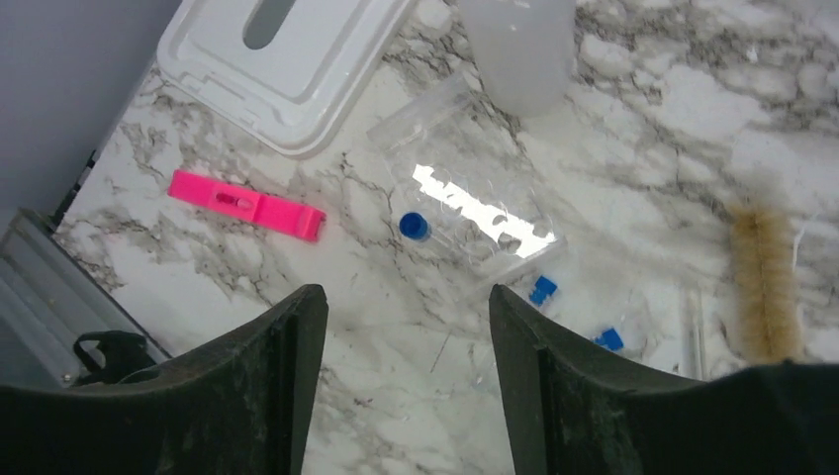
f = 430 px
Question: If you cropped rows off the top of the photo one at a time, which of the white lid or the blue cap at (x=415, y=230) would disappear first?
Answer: The white lid.

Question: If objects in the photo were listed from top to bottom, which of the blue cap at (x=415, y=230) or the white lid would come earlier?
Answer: The white lid.

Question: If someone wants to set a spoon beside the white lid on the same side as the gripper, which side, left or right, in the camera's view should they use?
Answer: Right.

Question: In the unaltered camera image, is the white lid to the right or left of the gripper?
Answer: Left.

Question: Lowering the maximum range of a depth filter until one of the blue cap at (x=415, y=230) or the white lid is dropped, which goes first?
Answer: The white lid.

